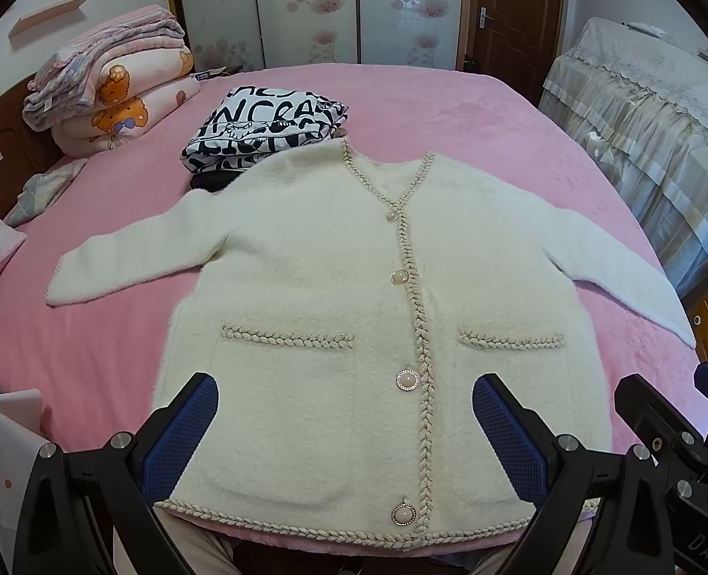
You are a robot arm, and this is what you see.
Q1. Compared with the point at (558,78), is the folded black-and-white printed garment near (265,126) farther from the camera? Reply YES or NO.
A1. NO

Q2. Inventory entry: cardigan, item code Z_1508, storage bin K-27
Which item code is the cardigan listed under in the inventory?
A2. The cardigan is listed under item code Z_1508.

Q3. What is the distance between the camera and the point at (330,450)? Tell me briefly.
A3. 25.2 cm from the camera.

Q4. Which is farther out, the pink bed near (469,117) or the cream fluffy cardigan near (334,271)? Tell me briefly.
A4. Farther: the pink bed

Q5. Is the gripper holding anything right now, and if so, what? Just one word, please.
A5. Nothing

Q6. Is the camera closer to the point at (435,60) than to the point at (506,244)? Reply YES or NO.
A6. NO

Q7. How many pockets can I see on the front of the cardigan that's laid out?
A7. There are two pockets on the front of the cardigan.

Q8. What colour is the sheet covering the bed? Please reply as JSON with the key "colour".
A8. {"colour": "pink"}

